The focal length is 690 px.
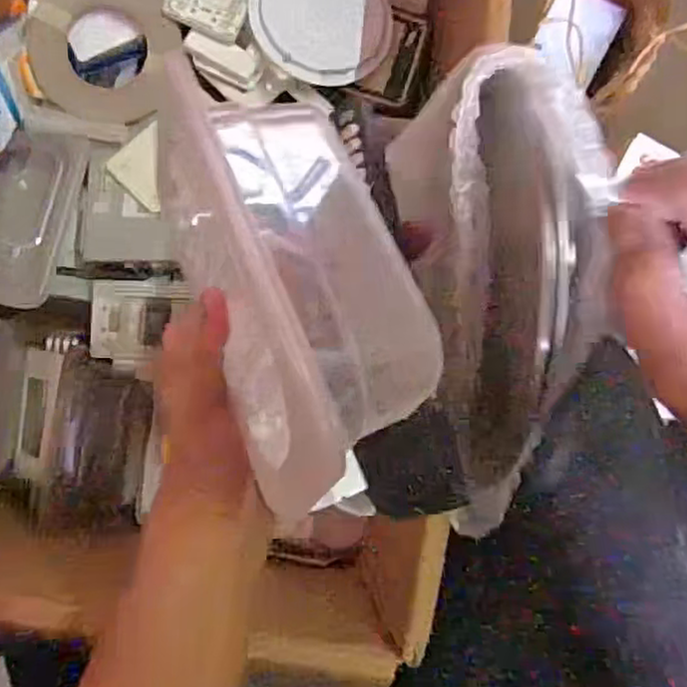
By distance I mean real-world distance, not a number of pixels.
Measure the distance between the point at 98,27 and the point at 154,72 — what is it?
6.1 cm

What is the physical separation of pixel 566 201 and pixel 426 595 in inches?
9.95

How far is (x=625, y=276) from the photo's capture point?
0.829 ft

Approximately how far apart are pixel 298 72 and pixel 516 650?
48.3 cm

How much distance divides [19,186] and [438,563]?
1.516 feet

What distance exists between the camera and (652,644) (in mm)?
360

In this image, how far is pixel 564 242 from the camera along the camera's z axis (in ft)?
0.880

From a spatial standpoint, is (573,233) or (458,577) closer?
(573,233)

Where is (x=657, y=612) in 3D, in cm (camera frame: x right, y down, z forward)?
(15.1, 12.9, 36.2)

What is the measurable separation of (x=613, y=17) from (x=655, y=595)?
1.744 ft

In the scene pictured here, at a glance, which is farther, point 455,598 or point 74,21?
point 74,21

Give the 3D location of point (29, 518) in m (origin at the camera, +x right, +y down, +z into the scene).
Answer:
(-0.271, 0.149, 0.591)

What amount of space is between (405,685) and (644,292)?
26.9cm

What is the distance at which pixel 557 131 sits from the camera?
25.3cm

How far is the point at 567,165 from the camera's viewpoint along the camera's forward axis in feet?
0.837

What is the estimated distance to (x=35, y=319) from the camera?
0.622m

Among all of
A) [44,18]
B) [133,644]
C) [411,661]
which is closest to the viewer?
[133,644]

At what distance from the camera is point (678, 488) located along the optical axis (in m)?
0.361

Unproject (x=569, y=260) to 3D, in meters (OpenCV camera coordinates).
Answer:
(0.086, -0.033, 0.270)

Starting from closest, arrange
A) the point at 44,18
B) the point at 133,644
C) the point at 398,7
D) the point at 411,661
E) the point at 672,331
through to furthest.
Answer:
the point at 672,331, the point at 133,644, the point at 411,661, the point at 44,18, the point at 398,7

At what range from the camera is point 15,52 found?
1.840 ft

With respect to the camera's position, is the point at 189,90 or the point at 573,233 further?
the point at 189,90

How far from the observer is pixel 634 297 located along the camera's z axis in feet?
0.827
